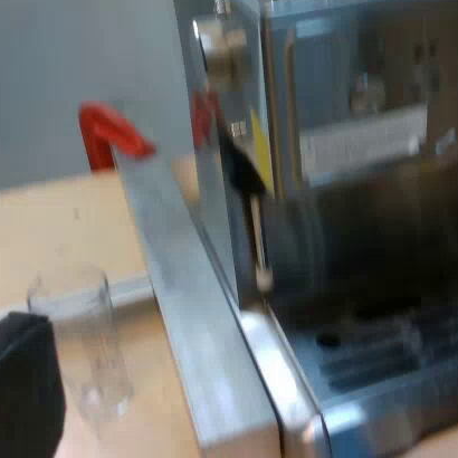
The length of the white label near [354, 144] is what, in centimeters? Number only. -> 6.8
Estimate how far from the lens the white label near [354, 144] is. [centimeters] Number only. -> 34.0
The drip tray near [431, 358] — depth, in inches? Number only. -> 18.4
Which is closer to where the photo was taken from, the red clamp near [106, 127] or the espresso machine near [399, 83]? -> espresso machine
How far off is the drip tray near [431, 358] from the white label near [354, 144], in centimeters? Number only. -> 19.5
